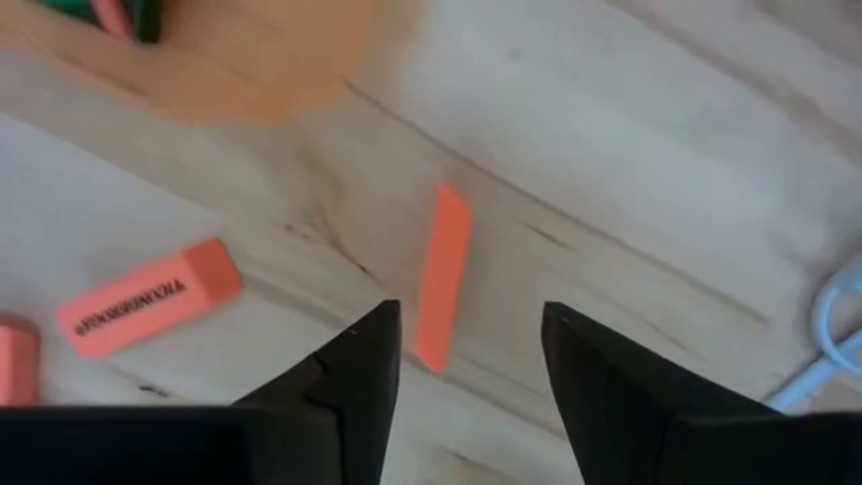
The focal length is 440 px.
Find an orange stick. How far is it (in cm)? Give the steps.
Position in the image: (450, 231)
Edges: (425, 366), (456, 196)
Span in pixels = √((456 - 425)² + (366 - 196)²) = 173 px
Physical span ≈ 6.1 cm
Distance from the camera = focal length × physical span / span in pixels = 440 × 6.1 / 173 = 15.5 cm
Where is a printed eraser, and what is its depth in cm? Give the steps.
Position in the image: (171, 290)
Edges: (67, 335), (231, 264)
Span in pixels = √((231 - 67)² + (335 - 264)²) = 179 px
Physical span ≈ 6.0 cm
Distance from the camera = focal length × physical span / span in pixels = 440 × 6.0 / 179 = 14.7 cm
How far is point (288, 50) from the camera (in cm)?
13.7
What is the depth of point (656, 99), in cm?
13.8
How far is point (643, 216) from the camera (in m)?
0.145
